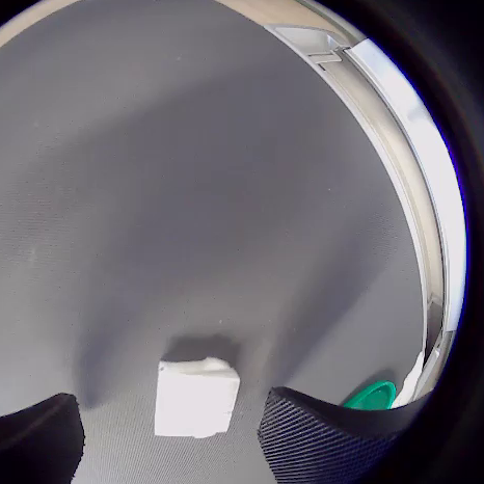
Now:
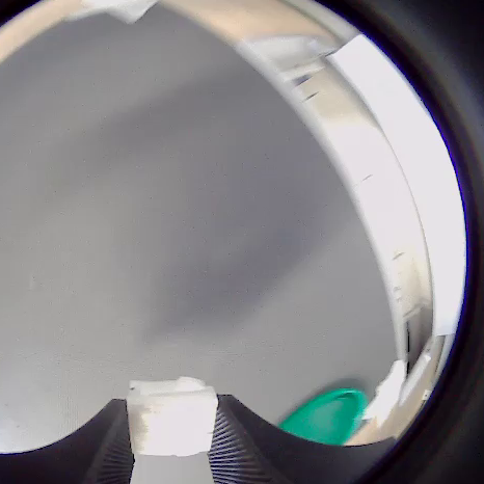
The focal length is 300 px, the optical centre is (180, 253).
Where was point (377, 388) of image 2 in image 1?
[404, 381]
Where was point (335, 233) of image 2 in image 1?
[376, 214]
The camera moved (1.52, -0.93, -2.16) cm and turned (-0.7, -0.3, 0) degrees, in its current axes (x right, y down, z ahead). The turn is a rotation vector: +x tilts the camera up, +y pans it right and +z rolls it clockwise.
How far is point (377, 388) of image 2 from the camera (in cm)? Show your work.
In image 1: (404, 381)
Lens distortion: too large to triangulate
Depth by eye: about 12.5 cm
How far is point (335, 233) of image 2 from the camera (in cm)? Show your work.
In image 1: (376, 214)
Lens distortion: too large to triangulate
Depth by eye: about 11.8 cm
